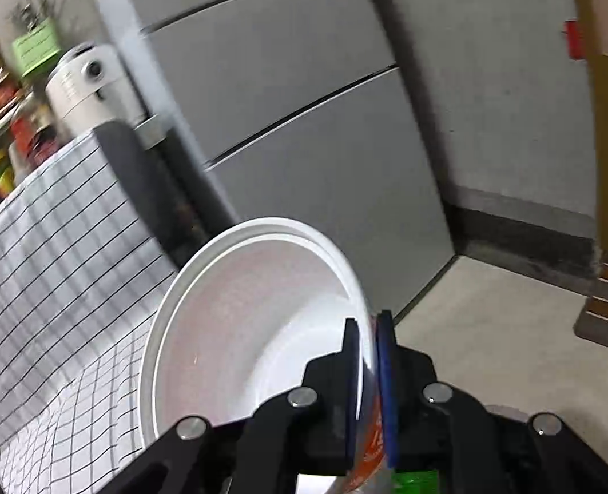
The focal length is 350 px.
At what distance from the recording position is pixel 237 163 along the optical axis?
23.99 inches

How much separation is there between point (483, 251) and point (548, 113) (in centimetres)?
49.7

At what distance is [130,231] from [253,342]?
474 mm

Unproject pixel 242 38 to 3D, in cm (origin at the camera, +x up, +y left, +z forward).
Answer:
(36.9, 12.4, 54.9)

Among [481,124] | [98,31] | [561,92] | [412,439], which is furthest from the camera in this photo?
[98,31]

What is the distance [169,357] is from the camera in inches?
7.44

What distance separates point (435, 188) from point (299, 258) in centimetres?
80.7

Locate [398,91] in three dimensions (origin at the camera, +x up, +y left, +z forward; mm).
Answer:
(363, -210, 745)

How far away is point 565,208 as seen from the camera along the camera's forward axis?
668 mm

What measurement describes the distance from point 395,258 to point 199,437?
830 mm

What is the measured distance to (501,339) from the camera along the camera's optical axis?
2.360 feet

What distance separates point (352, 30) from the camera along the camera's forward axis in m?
0.649

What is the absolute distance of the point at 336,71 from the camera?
65.9cm

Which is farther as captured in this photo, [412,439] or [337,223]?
[337,223]

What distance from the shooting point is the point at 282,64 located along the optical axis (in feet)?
1.969

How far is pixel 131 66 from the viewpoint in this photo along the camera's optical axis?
72.8cm

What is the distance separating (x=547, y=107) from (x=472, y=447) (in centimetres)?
76.9

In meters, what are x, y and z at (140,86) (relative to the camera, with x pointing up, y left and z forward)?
(0.393, 0.426, 0.754)

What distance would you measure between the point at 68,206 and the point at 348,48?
2.067 feet

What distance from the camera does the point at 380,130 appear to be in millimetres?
746

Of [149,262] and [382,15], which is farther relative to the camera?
[382,15]

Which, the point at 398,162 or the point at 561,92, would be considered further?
the point at 398,162

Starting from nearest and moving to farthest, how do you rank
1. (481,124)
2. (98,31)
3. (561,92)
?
(561,92) < (481,124) < (98,31)
